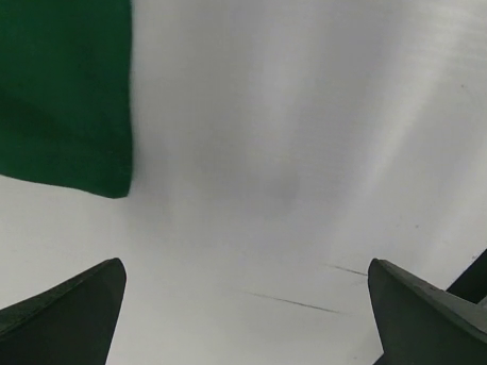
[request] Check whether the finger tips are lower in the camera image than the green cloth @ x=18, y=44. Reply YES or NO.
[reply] YES.
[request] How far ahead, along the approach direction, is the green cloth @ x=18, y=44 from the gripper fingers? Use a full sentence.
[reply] Projected onto the approach axis, the distance from the fingertips to the green cloth @ x=18, y=44 comes to 2.4 in.
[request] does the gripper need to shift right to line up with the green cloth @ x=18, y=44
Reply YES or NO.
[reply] NO
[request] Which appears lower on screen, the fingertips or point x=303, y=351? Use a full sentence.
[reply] In the image, point x=303, y=351 appears lower than the fingertips.
